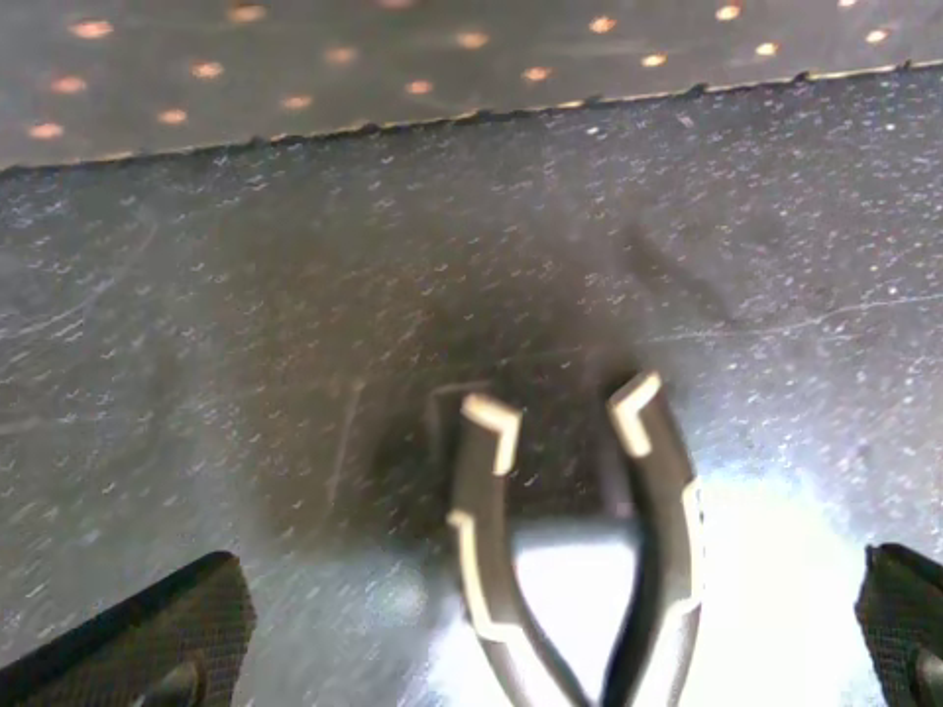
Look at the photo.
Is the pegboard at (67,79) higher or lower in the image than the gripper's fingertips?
higher
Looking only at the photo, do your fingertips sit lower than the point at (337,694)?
no
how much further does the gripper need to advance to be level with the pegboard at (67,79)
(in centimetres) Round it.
about 6 cm
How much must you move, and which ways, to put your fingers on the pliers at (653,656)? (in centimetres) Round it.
2 cm to the right; 5 cm down; 3 cm forward
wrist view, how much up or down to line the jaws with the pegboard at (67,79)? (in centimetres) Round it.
7 cm up
